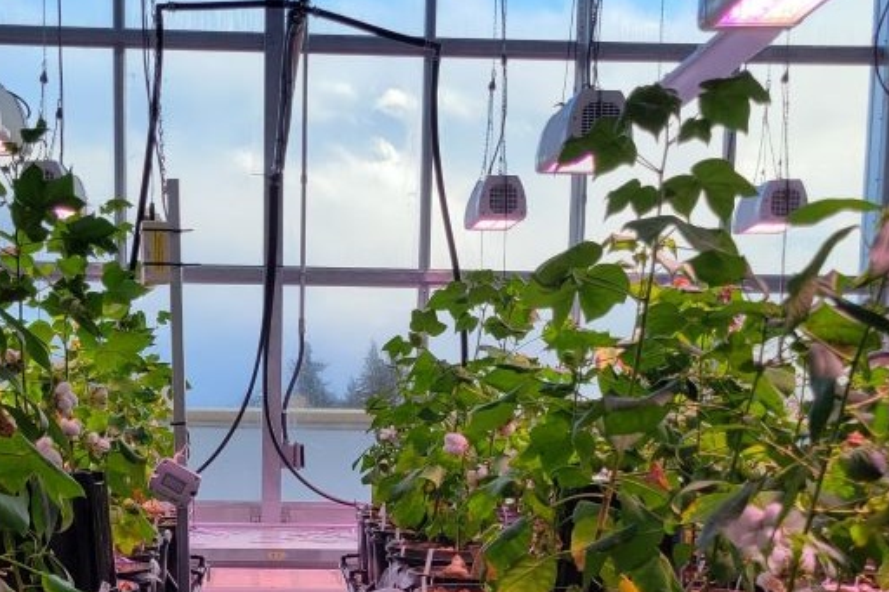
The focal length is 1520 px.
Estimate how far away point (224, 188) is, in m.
5.748
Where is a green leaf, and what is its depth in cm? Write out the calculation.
Position in the image: (808, 280)
Edge pixels: (789, 323), (841, 228)
Span in pixels = √((841 - 789)² + (323 - 228)²) = 108 px
True span ≈ 10.7 cm
Distance = focal length × true span / span in pixels = 1520 × 10.7 / 108 = 150.6 cm
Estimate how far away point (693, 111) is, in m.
1.697
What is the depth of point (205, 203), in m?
5.655
